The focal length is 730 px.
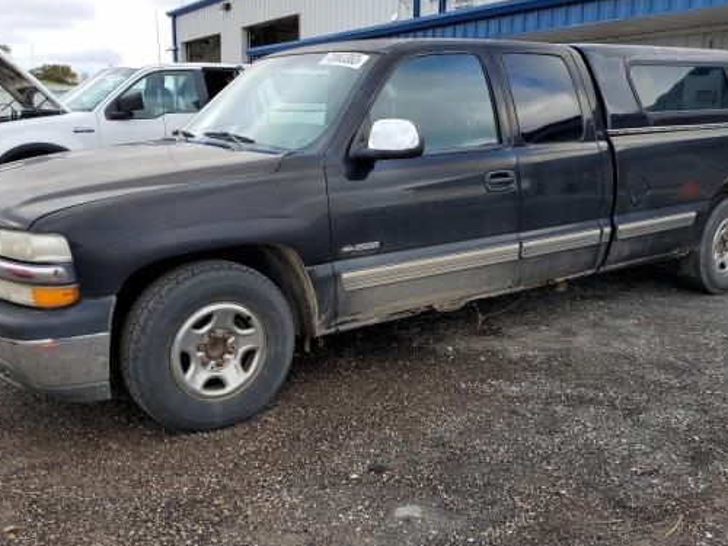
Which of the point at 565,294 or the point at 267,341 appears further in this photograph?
the point at 565,294

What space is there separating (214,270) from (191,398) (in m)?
0.60

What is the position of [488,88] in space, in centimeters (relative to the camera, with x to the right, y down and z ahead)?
(74, -111, 434)

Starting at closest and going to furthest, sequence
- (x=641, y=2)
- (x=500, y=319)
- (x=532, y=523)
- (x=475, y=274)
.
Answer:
(x=532, y=523)
(x=475, y=274)
(x=500, y=319)
(x=641, y=2)

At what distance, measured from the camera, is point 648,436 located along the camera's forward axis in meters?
3.46

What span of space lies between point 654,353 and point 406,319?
65.5 inches

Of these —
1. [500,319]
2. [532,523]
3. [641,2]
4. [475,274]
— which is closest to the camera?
[532,523]

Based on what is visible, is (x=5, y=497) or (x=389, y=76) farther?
(x=389, y=76)

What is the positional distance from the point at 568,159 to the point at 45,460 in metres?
3.40

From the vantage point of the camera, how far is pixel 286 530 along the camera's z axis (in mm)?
2748

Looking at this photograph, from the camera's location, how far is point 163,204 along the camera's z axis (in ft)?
10.6

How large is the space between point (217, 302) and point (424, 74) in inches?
70.0

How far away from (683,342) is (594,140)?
1455 millimetres

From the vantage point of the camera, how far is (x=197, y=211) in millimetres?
3289

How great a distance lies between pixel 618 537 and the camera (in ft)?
8.80

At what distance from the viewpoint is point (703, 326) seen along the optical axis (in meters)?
5.10

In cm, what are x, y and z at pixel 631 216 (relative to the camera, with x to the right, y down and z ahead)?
(186, -40, 505)

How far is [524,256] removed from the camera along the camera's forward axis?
176 inches

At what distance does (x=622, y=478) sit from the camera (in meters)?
3.09

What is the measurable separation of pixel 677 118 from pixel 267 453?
3.89 meters

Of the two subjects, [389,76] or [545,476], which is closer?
[545,476]

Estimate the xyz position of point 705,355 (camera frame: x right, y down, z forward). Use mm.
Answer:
(2131, 518, 4523)

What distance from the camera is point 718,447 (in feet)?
11.0
